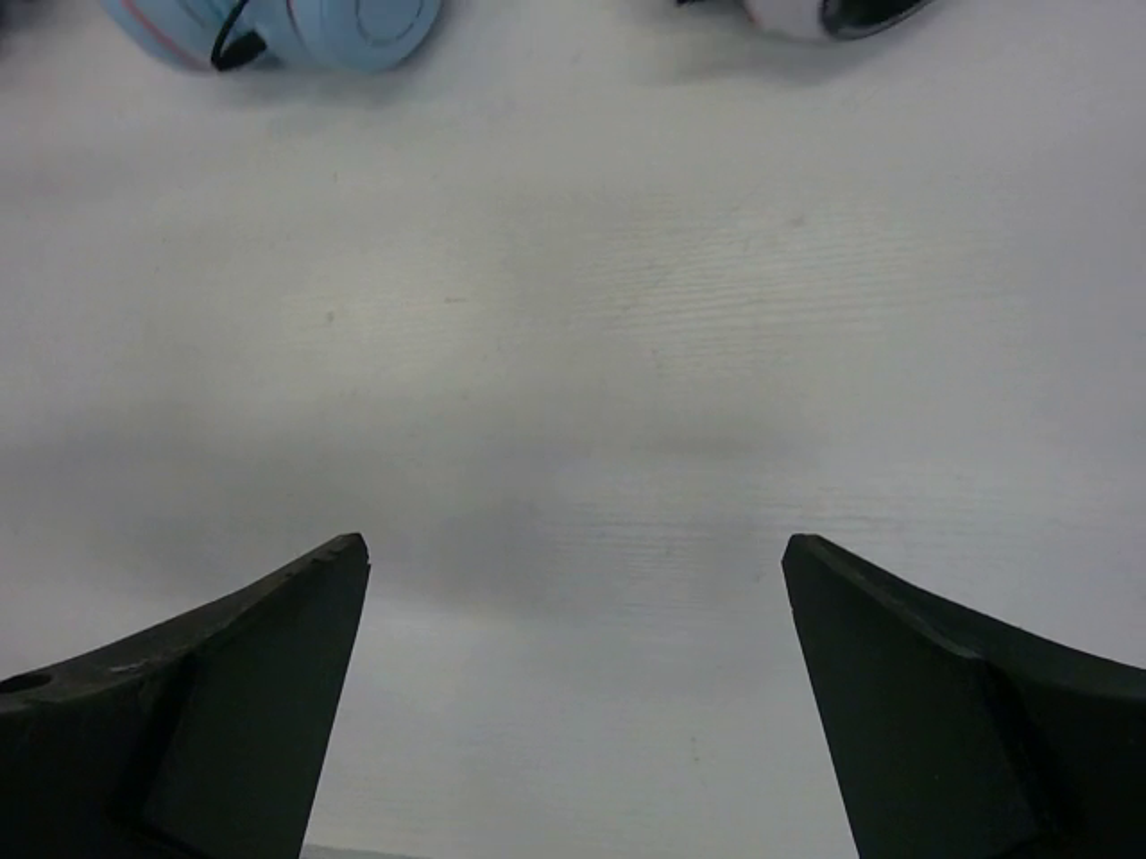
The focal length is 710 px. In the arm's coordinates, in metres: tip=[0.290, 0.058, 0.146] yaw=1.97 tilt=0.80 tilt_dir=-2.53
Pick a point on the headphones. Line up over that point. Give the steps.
Headphones: pixel (188, 34)
Going straight down, the gripper lands at: (654, 463)
Error right in the image ≈ -0.172 m
Error up in the image ≈ 0.171 m
Image right, in the arm's axes = (cos(yaw), sin(yaw)) = (cos(1.97), sin(1.97)) = (-0.389, 0.921)
Image up, in the arm's axes = (-sin(yaw), cos(yaw)) = (-0.921, -0.389)
Move = error right · image right + error up · image up = -0.172 · (-0.389, 0.921) + 0.171 · (-0.921, -0.389) = (-0.091, -0.225) m
Goal = tip + move = (0.290, 0.058) + (-0.091, -0.225) = (0.199, -0.167) m
Distance to move = √((-0.091)² + (-0.225)²) = 0.243 m
Lined up before the move (within 0.02 m)? 0.243 ≥ 0.02, so no
